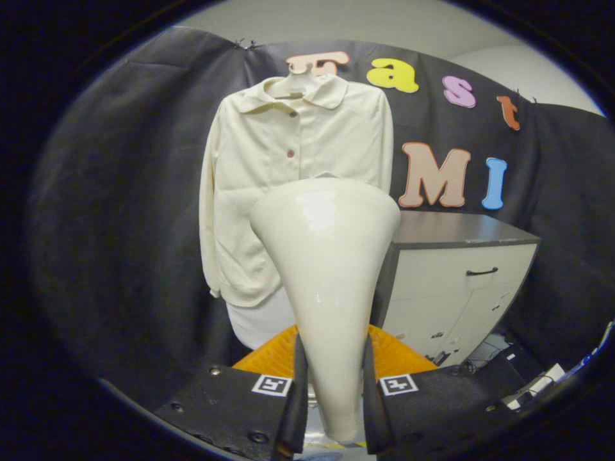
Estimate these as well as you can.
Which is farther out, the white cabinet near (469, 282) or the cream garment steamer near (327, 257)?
the white cabinet
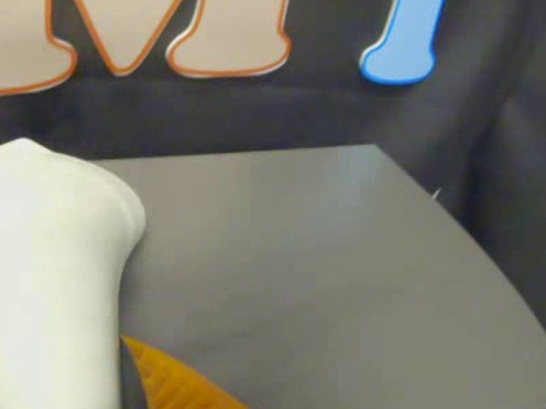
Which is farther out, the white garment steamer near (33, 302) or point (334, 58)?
point (334, 58)
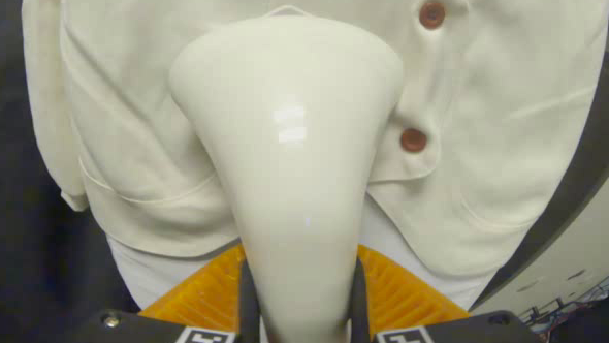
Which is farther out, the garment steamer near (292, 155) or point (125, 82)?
point (125, 82)
